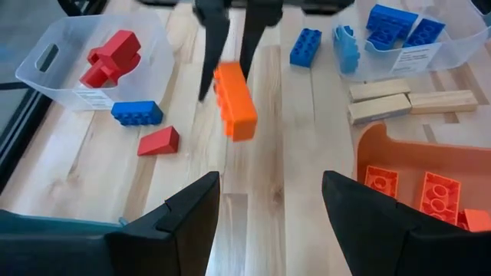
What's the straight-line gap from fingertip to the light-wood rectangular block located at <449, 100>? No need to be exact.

I estimate 327 mm.

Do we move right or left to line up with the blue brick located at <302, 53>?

From what I can see, right.

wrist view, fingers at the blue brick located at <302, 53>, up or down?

The gripper should go up.

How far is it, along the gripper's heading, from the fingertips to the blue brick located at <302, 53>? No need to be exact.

310 mm along the approach axis.

